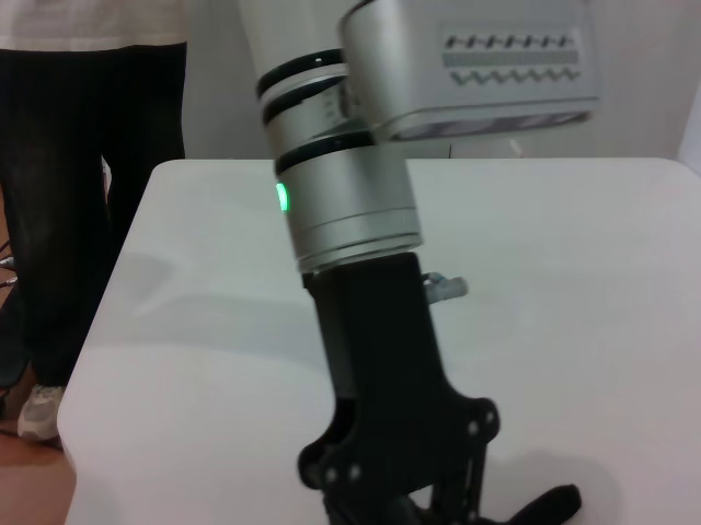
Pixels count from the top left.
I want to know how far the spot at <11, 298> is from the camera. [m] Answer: Roughly 1.46 metres
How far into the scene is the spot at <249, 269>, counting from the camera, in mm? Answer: Roughly 534 millimetres
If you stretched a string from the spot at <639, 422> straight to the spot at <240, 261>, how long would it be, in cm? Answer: Roughly 32 centimetres
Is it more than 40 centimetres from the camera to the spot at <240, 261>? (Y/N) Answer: Y
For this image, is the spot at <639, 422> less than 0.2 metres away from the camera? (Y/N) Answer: N
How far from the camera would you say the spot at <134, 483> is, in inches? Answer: Roughly 14 inches
